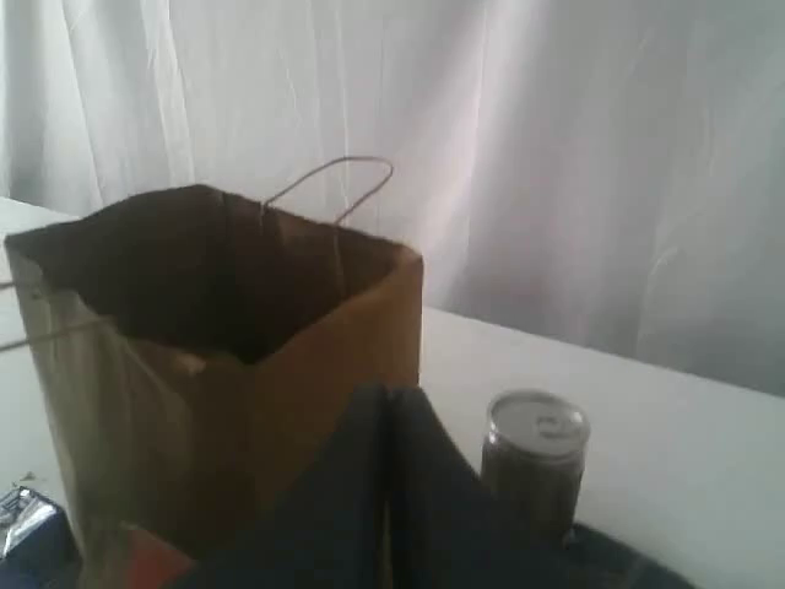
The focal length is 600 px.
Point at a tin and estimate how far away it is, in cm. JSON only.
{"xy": [534, 461], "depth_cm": 41.9}
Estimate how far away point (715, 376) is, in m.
0.77
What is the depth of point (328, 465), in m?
0.09
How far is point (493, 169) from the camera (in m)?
0.80
